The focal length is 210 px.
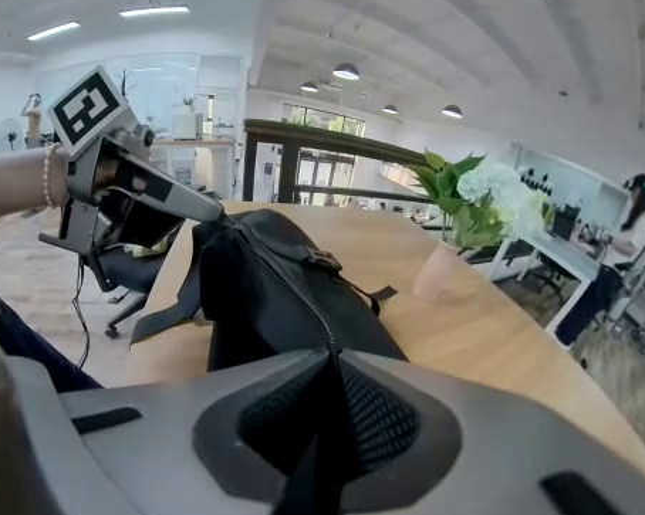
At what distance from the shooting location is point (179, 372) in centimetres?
21.4

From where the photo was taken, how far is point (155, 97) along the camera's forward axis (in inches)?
122.10

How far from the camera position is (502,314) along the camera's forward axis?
39.9cm

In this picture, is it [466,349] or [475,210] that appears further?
[466,349]

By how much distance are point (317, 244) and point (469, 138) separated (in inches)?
250.28

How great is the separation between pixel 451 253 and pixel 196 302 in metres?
0.42

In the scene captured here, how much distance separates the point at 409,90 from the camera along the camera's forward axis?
464.1 cm

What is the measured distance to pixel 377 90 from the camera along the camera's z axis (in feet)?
15.75

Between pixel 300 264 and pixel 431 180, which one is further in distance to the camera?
pixel 431 180

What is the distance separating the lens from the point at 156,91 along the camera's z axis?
3.05m

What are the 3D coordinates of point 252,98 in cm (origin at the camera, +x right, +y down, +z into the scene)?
(-192.2, -420.1, 473.2)

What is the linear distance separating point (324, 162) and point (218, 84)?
306.6 cm

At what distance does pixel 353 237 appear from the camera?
0.59m

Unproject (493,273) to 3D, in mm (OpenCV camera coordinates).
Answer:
(1513, 156, 1578)

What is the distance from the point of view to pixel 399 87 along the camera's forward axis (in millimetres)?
4659

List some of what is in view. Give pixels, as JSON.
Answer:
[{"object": "strap", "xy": [296, 500]}]

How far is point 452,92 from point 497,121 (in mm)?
1409

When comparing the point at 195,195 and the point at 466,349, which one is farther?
the point at 466,349
